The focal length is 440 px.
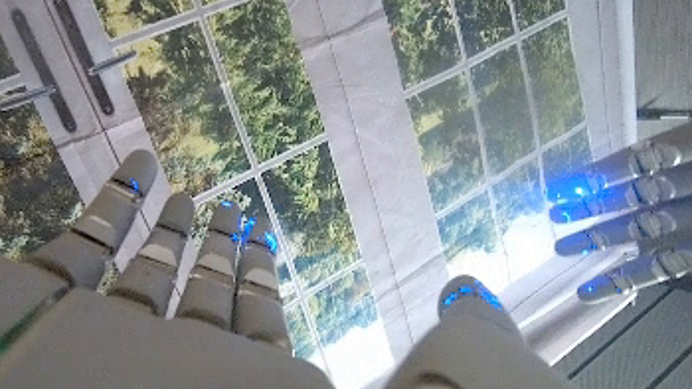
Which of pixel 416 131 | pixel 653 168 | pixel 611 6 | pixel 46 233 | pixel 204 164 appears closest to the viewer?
pixel 653 168

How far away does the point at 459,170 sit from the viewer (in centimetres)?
78.5

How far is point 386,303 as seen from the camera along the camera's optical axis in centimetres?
74.2

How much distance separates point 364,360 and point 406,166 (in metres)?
0.300

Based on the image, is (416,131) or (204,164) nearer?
(204,164)

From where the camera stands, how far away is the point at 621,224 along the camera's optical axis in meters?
0.335

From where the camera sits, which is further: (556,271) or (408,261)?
(556,271)

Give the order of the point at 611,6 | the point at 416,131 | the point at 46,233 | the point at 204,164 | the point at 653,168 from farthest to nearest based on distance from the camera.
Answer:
1. the point at 611,6
2. the point at 416,131
3. the point at 204,164
4. the point at 46,233
5. the point at 653,168

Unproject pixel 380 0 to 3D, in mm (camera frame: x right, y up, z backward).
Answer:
(43, 254, -661)

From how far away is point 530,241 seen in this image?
90.5 centimetres

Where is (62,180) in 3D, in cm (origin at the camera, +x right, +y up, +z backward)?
(-32.4, 1.6, -45.9)

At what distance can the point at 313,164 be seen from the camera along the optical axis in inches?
25.01

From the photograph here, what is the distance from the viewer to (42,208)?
0.451 meters

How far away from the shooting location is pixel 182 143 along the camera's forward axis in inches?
20.89

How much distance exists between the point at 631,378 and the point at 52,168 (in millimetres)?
1948

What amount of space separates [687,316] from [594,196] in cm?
202.6

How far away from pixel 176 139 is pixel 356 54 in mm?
281

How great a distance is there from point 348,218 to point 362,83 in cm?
18.3

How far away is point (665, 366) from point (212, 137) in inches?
74.28

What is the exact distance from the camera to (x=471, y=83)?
77.2 cm

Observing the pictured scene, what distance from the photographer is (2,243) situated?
0.433 meters

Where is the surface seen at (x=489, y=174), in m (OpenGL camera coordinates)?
(0.238, 0.030, -0.823)

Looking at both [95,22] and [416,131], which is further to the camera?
[416,131]
